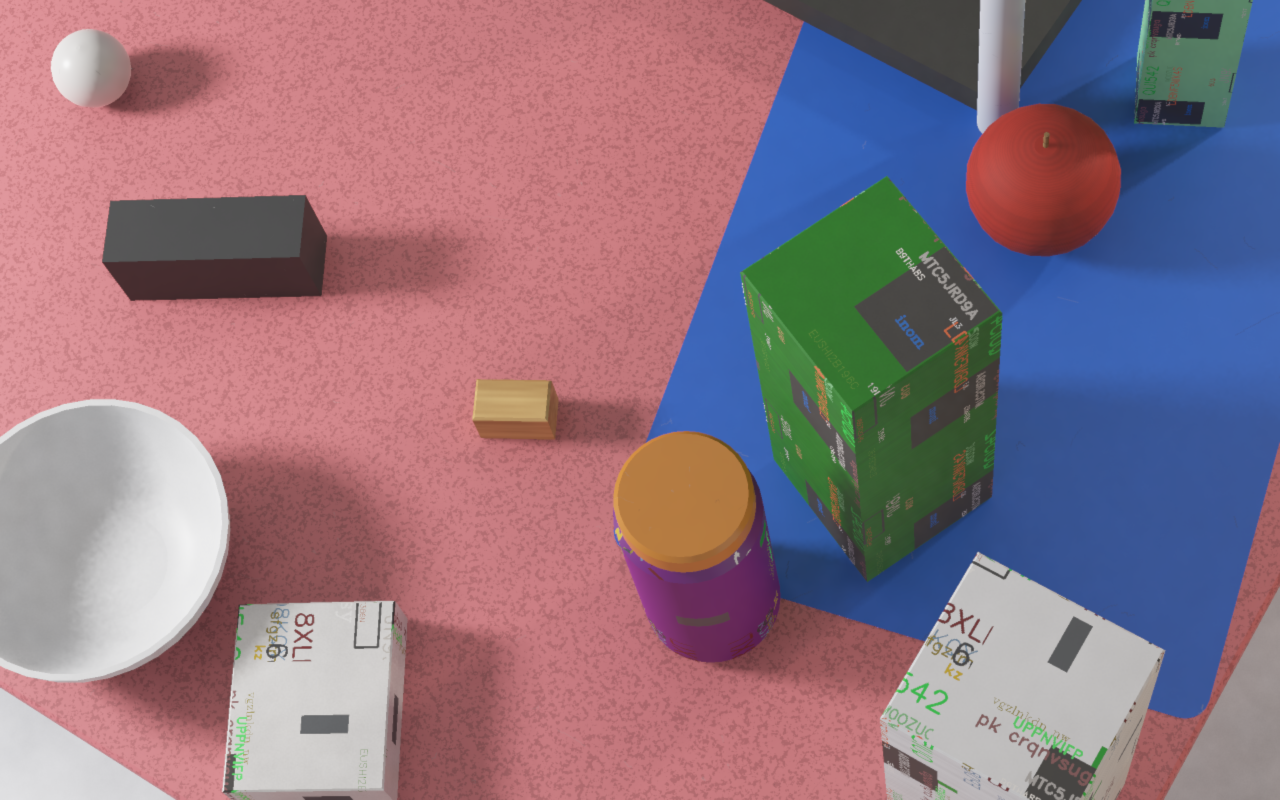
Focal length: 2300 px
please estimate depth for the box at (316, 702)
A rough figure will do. 102 cm
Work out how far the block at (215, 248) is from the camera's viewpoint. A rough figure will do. 110 cm
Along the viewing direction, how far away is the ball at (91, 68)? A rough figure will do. 116 cm
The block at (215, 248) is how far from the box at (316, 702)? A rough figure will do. 23 cm
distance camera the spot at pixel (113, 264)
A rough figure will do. 111 cm
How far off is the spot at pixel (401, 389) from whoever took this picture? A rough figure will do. 111 cm
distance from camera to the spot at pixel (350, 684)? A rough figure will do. 102 cm
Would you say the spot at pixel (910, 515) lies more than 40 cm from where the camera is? yep
